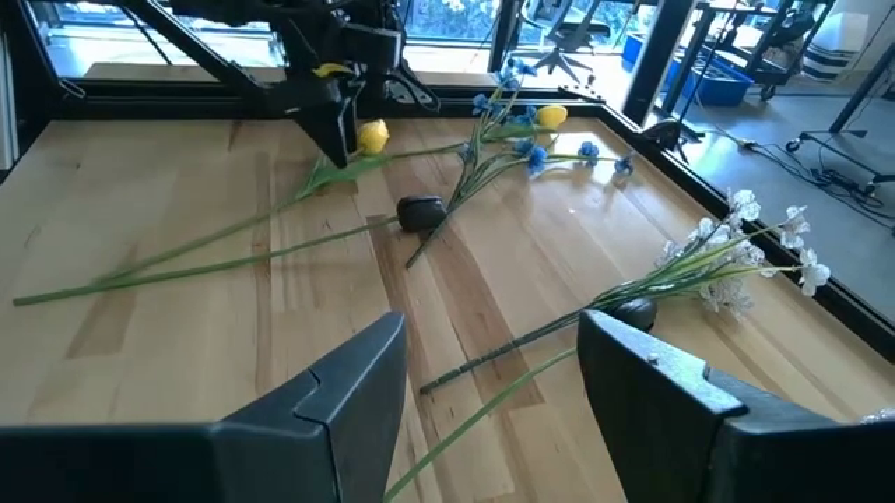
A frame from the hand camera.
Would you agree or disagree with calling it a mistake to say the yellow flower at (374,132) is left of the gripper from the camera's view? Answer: disagree
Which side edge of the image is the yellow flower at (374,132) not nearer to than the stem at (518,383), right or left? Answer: right
